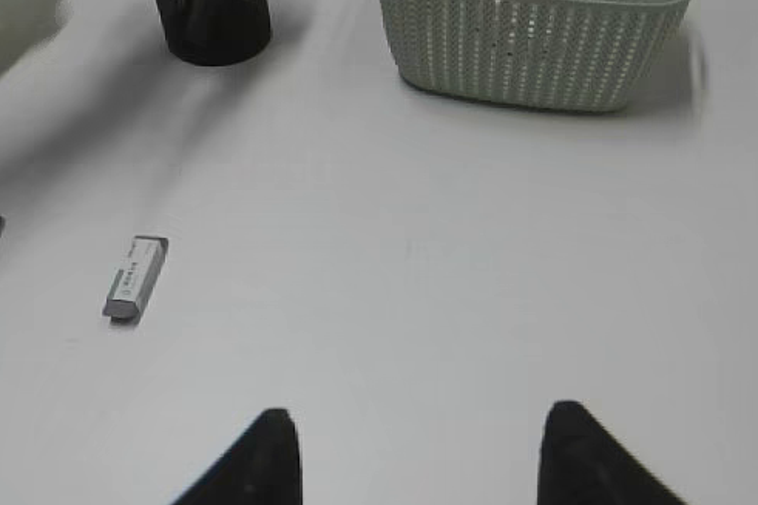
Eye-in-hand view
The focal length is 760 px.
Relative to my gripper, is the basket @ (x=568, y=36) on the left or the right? Right.
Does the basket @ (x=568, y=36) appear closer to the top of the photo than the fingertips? Yes.
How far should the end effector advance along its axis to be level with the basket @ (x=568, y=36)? ~387 mm.
